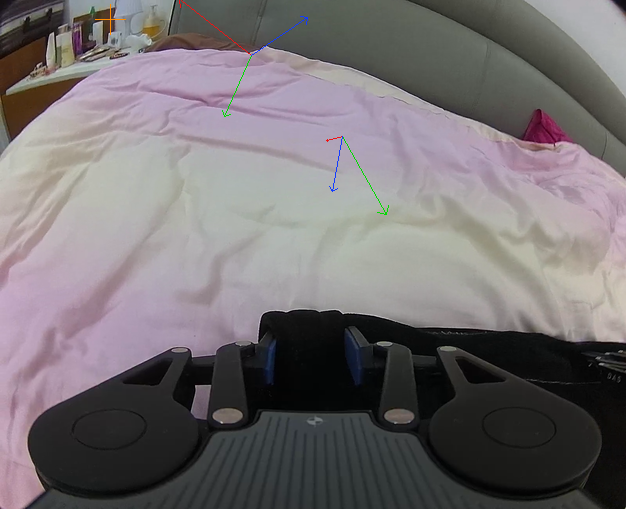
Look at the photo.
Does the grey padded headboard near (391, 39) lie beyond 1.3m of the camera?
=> nope
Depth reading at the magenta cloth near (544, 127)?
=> Relative to the camera, the magenta cloth near (544, 127) sits at a depth of 0.562m.
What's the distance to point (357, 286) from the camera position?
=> As far as I can tell, point (357, 286) is 0.228m from the camera.
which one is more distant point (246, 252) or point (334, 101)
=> Seen from the camera, of point (246, 252) and point (334, 101) the further one is point (334, 101).
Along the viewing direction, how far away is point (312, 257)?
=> The scene depth at point (312, 257) is 0.238m.
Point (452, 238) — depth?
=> From the viewpoint of this photo, point (452, 238) is 0.273m away.
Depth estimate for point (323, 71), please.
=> Point (323, 71) sits 0.559m from the camera.
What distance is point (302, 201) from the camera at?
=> Along the camera's viewing axis, point (302, 201) is 0.276m out.
